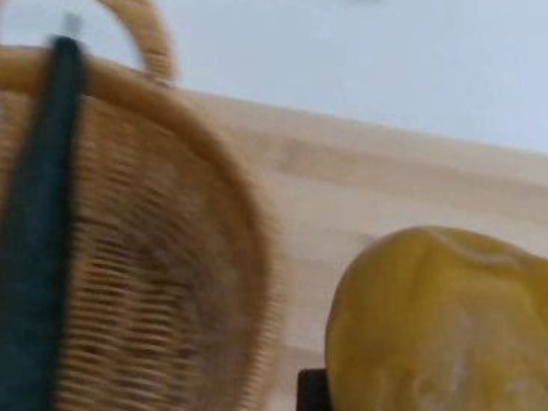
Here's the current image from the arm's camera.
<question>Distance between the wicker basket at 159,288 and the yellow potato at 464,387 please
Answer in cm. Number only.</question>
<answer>30.9</answer>
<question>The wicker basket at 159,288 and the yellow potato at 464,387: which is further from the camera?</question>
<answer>wicker basket</answer>
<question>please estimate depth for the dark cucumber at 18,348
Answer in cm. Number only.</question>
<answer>36.9</answer>
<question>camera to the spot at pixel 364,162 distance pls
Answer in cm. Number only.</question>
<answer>48.4</answer>
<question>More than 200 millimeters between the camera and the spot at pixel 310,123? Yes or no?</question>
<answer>yes</answer>
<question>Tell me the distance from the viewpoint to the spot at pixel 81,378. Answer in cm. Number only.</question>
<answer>42.2</answer>
